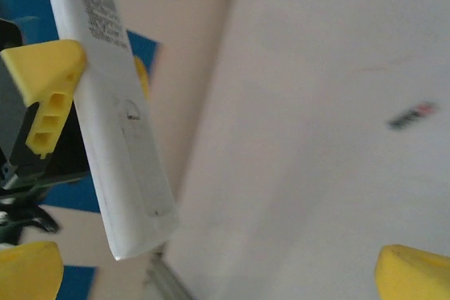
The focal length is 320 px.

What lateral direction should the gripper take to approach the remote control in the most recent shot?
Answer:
left
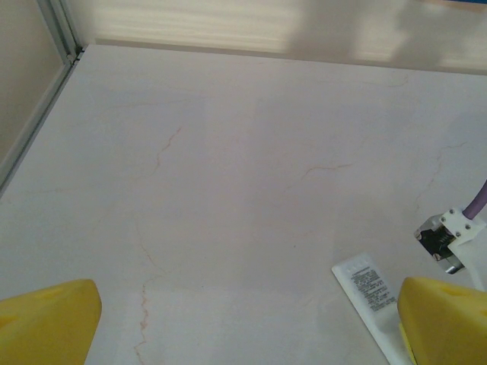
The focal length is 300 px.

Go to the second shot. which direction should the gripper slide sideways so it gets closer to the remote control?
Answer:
right
